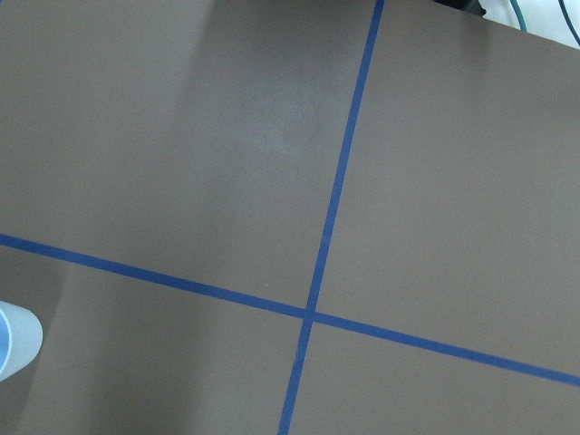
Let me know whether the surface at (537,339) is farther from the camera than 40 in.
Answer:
No.
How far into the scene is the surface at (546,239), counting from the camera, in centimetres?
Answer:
47.5 cm.
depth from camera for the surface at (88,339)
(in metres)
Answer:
0.389 m.
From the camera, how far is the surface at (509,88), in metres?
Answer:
0.505 m.
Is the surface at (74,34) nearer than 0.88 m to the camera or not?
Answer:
Yes.
